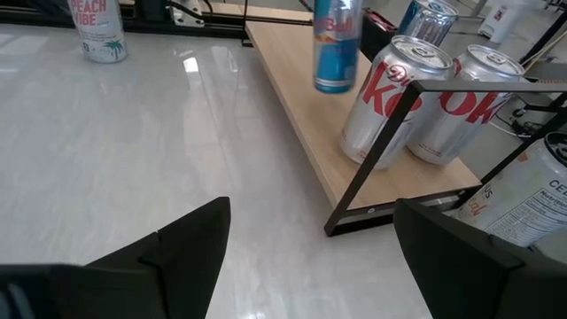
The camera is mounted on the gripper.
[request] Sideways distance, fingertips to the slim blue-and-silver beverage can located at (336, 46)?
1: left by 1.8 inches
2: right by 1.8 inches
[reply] 2
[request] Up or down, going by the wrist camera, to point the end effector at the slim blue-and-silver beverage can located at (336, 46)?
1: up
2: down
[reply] 1
